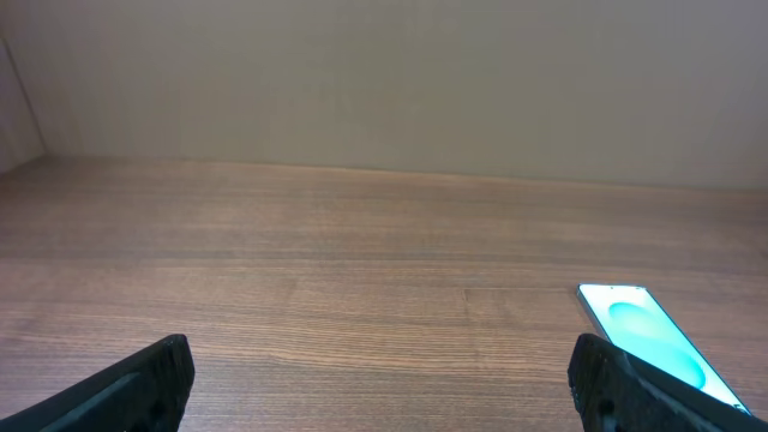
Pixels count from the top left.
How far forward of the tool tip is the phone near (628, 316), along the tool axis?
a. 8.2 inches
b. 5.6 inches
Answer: a
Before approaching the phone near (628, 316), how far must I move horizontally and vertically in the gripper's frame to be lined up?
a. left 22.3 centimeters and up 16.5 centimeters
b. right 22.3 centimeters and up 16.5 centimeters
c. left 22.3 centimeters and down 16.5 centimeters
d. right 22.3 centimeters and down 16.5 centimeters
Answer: d
